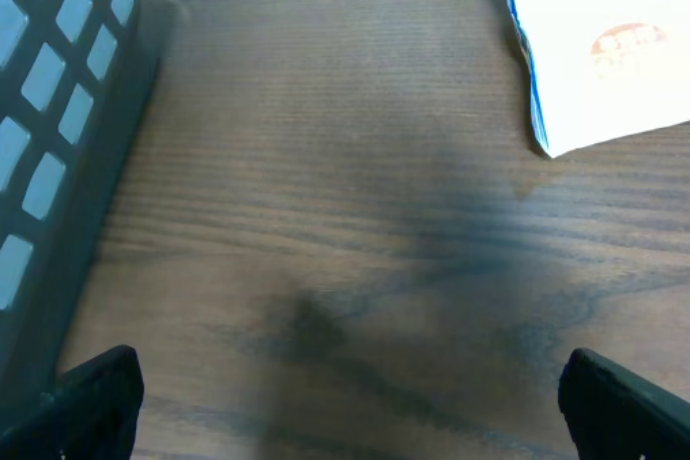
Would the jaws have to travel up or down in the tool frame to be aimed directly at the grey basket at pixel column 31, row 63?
Up.
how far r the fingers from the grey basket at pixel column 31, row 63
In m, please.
0.159m.
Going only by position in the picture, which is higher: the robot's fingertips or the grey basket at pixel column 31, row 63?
The grey basket at pixel column 31, row 63.
